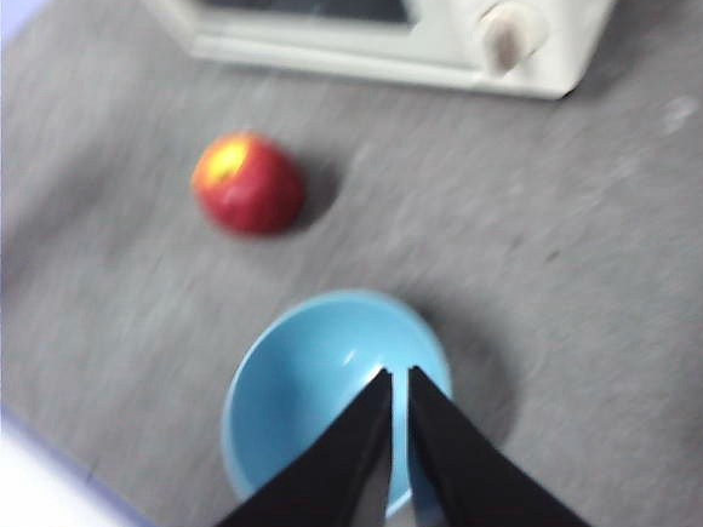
Prompt: To drag the apple toward the centre of the photo, which way should it be pulled, right or left?
Response: right

Prompt: Hit the apple sideways toward the nearest side edge of the frame. Which way is that, right or left?
Response: left

